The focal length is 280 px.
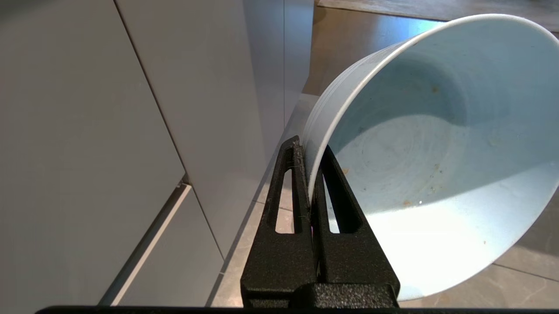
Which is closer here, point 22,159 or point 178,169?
point 22,159

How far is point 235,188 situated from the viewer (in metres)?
0.631

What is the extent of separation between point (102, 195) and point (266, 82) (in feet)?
1.560

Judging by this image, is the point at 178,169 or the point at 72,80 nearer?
the point at 72,80

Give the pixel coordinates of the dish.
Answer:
(436, 165)

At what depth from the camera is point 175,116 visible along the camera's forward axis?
1.176 ft

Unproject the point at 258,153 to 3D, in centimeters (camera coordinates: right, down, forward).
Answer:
(-5.7, -1.8, 74.3)

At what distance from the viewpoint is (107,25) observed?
0.785 ft

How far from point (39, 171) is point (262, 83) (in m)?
0.492

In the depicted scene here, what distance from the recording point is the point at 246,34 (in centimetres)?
50.4

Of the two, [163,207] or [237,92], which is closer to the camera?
[163,207]

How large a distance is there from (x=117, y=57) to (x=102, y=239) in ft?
0.589

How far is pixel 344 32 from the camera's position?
5.492 feet

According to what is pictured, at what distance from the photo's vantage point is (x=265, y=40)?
0.601m

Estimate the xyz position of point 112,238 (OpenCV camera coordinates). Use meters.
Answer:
(-0.178, 0.083, 0.299)

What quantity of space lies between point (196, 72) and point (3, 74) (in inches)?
8.68

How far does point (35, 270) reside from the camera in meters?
0.227

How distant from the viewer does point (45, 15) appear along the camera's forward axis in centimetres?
19.4
